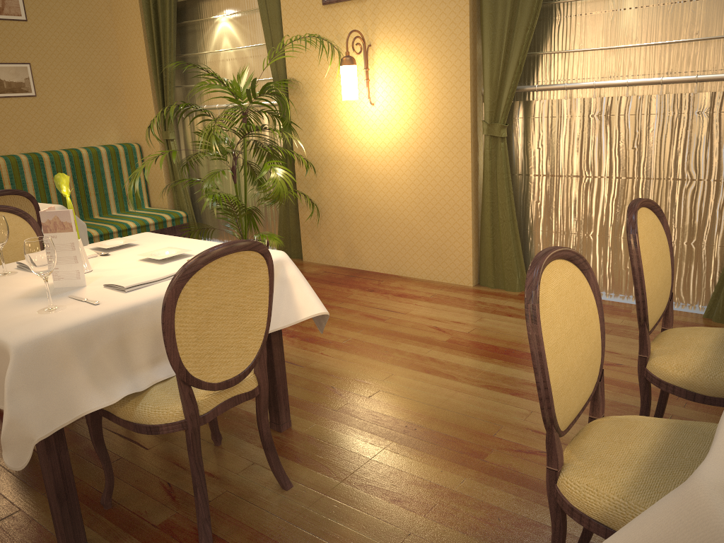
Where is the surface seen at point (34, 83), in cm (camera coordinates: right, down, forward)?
(-301, -172, 576)

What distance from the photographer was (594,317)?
1658 millimetres

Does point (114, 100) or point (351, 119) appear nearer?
point (351, 119)

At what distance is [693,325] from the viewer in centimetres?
351

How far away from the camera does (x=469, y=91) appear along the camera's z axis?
161 inches

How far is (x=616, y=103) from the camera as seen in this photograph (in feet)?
12.2

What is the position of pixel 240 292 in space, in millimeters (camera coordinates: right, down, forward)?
(-381, 65, 1957)

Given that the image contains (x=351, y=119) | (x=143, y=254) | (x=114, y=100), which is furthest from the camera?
(x=114, y=100)

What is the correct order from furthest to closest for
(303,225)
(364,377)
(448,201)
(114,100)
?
1. (114,100)
2. (303,225)
3. (448,201)
4. (364,377)

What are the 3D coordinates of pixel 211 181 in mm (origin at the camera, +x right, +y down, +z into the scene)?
(-1080, -645, 4487)

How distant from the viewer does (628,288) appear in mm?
3947

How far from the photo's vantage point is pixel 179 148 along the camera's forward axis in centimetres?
643

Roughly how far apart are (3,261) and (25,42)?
13.6 feet

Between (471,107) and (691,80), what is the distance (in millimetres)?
1285

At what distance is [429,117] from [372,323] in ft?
4.98

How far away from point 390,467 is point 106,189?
16.2 ft

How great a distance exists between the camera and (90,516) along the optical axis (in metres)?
2.17

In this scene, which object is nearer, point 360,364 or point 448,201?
point 360,364

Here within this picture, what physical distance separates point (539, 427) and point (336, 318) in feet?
5.58

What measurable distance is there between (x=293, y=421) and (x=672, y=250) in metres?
1.66

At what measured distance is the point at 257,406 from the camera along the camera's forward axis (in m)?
2.16

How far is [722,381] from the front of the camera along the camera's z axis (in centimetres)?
188

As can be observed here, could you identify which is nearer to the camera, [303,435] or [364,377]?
[303,435]
